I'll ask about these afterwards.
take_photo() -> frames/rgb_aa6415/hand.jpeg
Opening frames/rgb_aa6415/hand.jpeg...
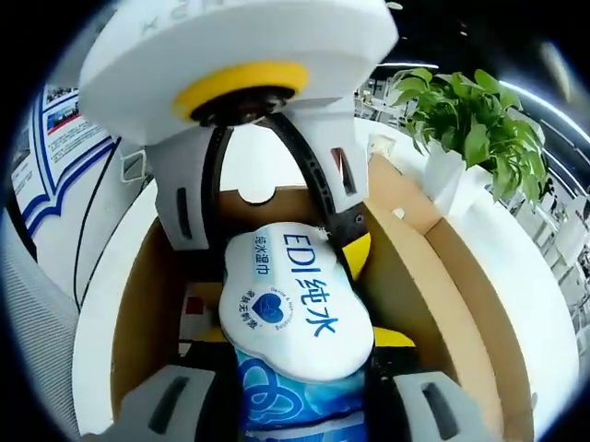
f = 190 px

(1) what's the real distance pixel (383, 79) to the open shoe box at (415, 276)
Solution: 7.217 m.
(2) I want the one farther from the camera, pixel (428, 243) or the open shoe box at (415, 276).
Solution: Pixel (428, 243).
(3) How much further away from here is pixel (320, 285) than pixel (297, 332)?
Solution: 0.023 m.
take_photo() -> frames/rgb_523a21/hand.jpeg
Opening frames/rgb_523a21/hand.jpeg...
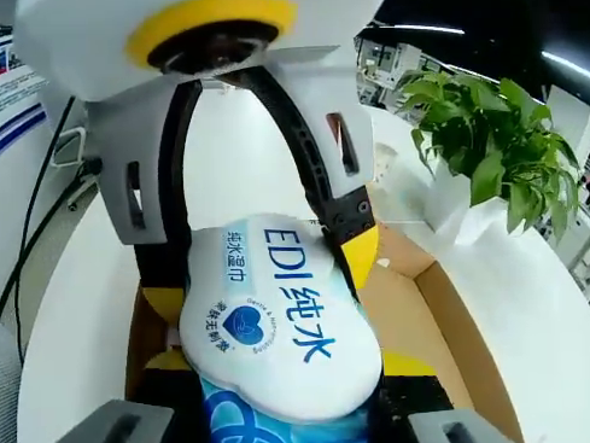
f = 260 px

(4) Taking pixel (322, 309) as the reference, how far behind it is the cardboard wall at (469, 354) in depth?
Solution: 0.102 m.
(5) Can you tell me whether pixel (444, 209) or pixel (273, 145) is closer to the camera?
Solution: Pixel (444, 209).
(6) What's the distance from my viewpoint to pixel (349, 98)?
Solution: 0.085 m.
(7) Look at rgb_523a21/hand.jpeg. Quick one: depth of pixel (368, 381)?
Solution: 0.074 m.
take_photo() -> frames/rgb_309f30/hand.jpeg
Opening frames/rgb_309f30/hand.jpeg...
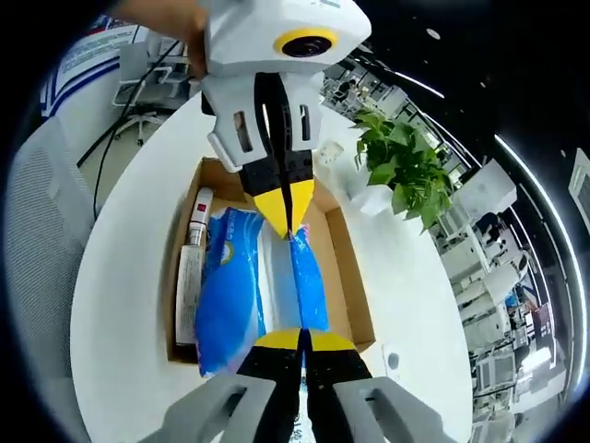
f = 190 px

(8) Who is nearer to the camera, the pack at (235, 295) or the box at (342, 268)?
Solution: The pack.
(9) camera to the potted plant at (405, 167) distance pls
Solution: 0.425 m.
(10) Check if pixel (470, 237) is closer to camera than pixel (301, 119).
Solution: No.
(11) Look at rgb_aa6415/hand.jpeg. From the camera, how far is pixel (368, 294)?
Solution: 0.128 m.
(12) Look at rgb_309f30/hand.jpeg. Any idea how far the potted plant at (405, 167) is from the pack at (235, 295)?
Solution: 0.484 m.
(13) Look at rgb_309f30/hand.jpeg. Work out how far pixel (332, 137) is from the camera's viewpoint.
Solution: 0.884 m.
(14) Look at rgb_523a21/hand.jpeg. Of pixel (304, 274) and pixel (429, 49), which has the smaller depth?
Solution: Pixel (304, 274).
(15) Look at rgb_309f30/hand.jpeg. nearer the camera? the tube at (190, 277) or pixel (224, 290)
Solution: Pixel (224, 290).
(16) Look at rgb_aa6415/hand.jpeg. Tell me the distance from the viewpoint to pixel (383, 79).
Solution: 4.415 m.
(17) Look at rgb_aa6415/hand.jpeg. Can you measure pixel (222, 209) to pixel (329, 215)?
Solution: 0.087 m.
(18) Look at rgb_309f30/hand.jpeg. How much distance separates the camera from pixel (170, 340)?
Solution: 0.135 m.
